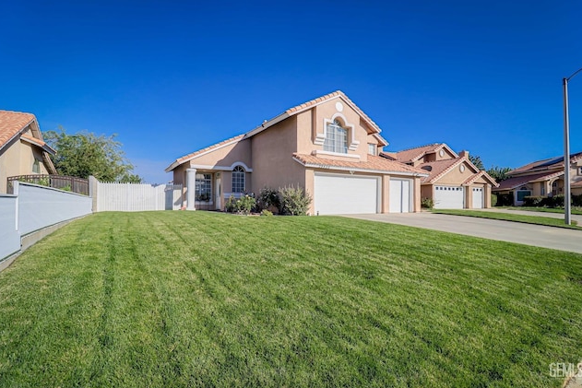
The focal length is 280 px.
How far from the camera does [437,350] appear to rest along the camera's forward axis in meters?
3.39

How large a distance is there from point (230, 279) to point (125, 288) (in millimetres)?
1606

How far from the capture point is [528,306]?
4567mm

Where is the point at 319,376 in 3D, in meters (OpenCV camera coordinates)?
(0.29, 1.85, 2.87)

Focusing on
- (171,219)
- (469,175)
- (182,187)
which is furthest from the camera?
(469,175)

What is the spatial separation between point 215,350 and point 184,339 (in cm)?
41

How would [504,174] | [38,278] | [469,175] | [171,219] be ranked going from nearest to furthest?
[38,278] < [171,219] < [469,175] < [504,174]

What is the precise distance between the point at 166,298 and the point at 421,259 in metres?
5.26

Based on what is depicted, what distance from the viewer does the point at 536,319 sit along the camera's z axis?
167 inches

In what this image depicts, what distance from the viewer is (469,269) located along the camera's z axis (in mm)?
5866

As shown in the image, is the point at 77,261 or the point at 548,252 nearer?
the point at 77,261

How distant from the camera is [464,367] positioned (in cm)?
314

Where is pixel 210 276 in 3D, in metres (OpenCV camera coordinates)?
(-1.44, 1.49, 5.08)

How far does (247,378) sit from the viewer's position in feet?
9.17

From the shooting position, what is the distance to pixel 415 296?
4673mm

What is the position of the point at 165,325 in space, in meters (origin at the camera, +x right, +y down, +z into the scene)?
(-1.55, 1.63, 3.50)

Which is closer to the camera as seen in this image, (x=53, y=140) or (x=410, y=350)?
(x=410, y=350)

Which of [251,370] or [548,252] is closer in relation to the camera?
[251,370]

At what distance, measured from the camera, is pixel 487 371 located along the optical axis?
3098 millimetres

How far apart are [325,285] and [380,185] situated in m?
15.3

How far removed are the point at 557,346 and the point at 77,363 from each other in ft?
18.5

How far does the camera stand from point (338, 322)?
384 centimetres

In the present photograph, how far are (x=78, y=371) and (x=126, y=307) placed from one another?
3.83 ft
